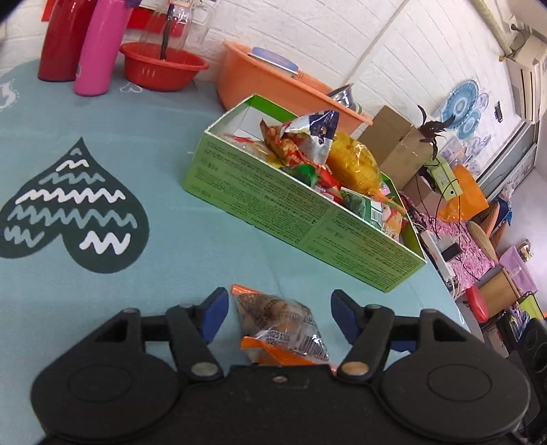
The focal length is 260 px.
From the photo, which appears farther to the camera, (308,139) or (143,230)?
(308,139)

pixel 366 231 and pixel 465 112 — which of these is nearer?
pixel 366 231

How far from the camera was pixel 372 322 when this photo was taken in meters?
0.086

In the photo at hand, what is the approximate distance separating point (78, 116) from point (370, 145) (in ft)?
2.771

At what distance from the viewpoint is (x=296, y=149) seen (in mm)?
247

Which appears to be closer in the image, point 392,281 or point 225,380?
point 225,380

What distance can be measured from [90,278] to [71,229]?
0.150 ft

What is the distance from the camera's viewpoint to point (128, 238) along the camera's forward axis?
6.80 inches

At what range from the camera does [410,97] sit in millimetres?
768

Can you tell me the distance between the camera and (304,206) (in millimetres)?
232

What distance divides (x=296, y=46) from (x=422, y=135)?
51.7 cm

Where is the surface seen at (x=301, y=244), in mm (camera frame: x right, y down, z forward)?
(22, 10, 263)

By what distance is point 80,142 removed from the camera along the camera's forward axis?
19.9 centimetres

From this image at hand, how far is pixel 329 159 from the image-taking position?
0.286 m

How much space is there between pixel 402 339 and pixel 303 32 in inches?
26.37

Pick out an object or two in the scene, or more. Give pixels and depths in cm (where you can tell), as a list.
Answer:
- yellow crinkled bag [354, 164]: 27.7 cm
- red flask [61, 41]
- pink flask [99, 47]
- orange basin [259, 79]: 34.1 cm
- clear snack packet [283, 330]
- green box [273, 202]: 23.3 cm

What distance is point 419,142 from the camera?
758 mm

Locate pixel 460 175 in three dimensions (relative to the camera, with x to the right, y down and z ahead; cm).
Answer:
(96.8, -31.8, 109.3)
